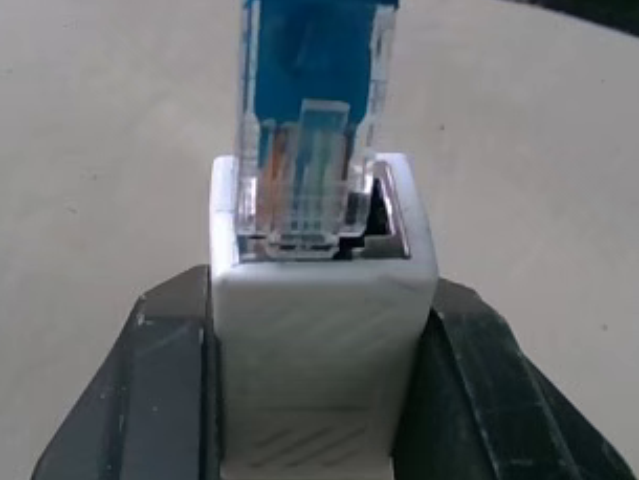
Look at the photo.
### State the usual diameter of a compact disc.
About 12 centimetres.

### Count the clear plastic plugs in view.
There is one clear plastic plug.

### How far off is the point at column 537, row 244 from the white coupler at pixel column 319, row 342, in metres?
0.060 meters

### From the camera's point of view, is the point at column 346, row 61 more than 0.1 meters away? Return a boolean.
false

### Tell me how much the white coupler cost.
I can't tell what the white coupler cost from a photo.

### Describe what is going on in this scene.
Two dark gripper fingers hold a white coupler with an open socket facing up. A transparent network plug with a blue body is at the socket, with coloured wires visible inside it. The background is a plain, pale surface.

